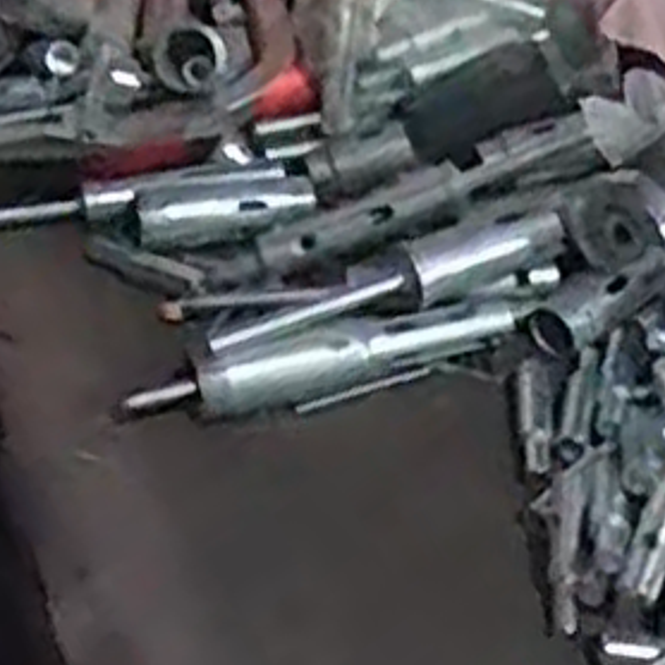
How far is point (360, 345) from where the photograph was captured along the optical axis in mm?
504

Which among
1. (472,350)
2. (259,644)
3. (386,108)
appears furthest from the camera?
(386,108)

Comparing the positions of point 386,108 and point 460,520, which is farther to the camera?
point 386,108

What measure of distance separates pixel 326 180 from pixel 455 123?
5.6cm

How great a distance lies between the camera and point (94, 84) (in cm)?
54.2

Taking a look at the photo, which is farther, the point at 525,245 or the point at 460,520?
the point at 525,245

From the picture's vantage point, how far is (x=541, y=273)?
53.6cm

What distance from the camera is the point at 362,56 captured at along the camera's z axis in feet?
1.899

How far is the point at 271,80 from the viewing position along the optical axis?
1.832 ft

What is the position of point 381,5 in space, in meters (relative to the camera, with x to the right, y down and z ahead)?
(0.020, -0.130, 0.582)

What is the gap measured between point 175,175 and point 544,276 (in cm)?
14.9

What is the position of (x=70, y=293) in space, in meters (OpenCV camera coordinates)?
(-0.096, -0.015, 0.544)

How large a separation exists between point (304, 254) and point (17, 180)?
11.5 cm

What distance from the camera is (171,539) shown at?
1.489 feet

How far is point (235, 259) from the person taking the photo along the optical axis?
1.807ft

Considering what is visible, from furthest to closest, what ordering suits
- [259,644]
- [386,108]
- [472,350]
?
[386,108]
[472,350]
[259,644]

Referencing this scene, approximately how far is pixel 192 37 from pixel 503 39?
0.133 metres

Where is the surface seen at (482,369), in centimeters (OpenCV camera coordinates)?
(5.3, 1.3, 52.4)

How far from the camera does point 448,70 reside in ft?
1.889

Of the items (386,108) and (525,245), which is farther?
(386,108)

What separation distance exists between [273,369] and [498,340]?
0.085m

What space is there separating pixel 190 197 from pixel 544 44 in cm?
15.7

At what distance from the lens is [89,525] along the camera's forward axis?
46.6 cm
